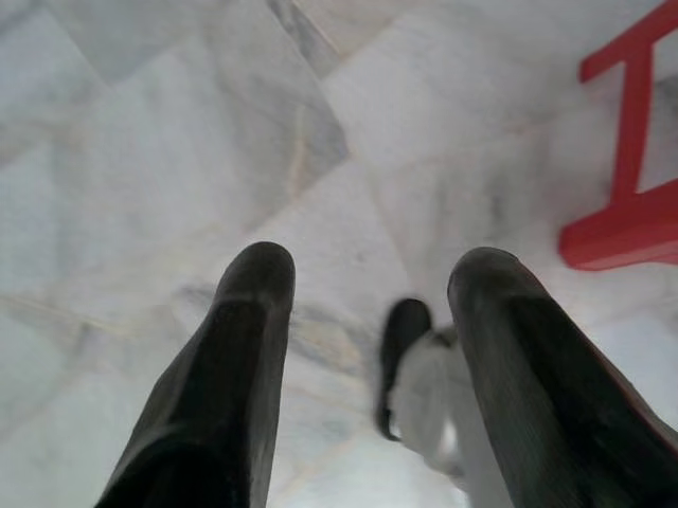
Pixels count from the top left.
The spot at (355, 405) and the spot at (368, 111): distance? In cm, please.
44.5
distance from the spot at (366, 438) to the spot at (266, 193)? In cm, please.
39.1
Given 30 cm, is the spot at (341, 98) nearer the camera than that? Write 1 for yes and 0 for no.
0
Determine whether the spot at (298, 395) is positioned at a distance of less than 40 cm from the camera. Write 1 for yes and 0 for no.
0
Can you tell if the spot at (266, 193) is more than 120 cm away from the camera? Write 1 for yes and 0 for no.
0
